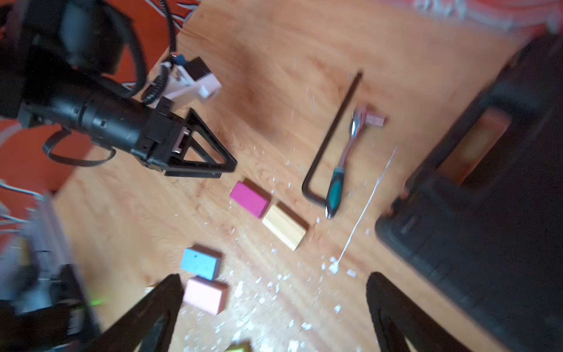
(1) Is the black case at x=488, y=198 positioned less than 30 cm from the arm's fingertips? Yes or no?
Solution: Yes
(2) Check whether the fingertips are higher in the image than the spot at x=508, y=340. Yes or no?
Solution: Yes
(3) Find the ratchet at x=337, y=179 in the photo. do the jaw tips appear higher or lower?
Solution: Lower
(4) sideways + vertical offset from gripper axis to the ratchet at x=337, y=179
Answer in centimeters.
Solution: Right 8.0 cm / down 3.7 cm
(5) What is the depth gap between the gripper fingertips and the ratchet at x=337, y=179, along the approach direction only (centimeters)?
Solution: 16.7 cm
